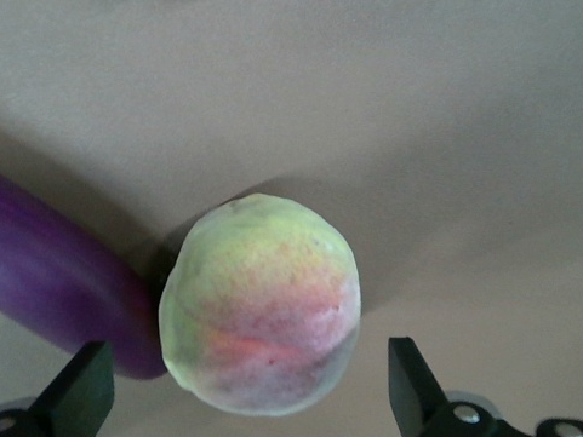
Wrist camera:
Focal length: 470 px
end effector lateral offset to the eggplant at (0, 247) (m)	0.085 left
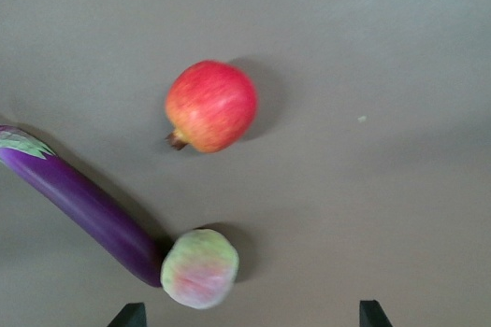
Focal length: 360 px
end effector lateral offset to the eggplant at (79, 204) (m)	0.177 left
